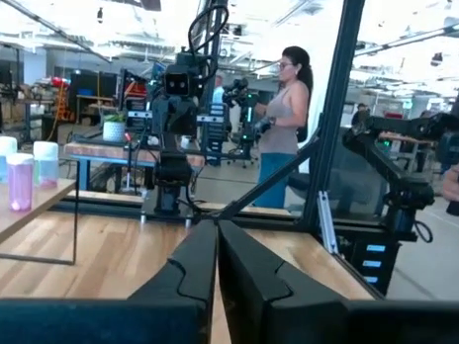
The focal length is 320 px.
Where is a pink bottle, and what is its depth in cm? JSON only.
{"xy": [19, 159], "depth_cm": 33.8}
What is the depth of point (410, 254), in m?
2.77
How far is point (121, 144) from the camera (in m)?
1.89
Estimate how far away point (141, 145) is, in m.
1.82
